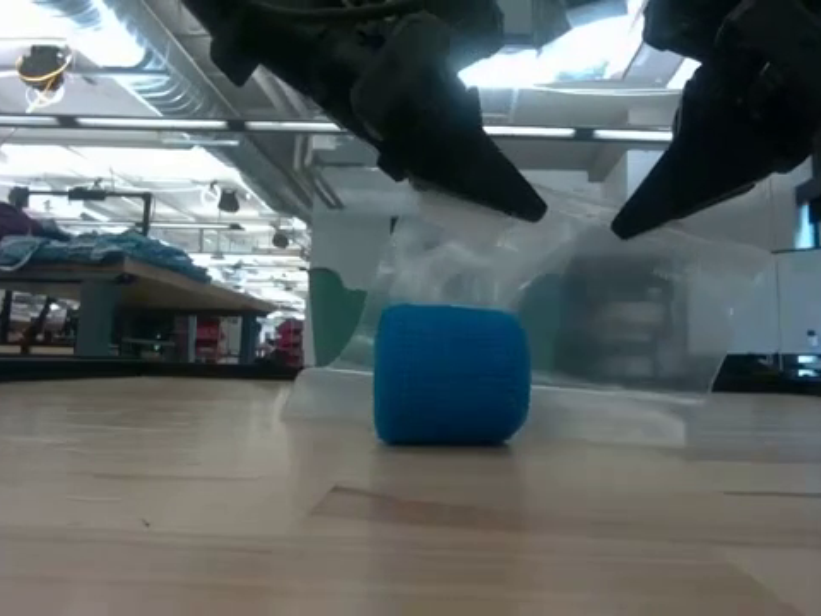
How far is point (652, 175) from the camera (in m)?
0.29
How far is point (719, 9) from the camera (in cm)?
21.0
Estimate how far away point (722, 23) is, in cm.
20.8
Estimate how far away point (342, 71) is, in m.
0.31
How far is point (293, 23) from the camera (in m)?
0.31
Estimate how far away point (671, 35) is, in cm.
30.4
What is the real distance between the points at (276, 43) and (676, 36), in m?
0.22
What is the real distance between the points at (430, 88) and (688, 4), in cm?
13.4
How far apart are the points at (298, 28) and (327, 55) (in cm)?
2.3
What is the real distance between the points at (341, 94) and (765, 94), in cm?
21.3
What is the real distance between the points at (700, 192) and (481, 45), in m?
0.16
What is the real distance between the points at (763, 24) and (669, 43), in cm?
12.1
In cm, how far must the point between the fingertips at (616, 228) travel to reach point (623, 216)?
1.1
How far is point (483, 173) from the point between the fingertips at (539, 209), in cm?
4.0
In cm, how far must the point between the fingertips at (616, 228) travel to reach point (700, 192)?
4.7
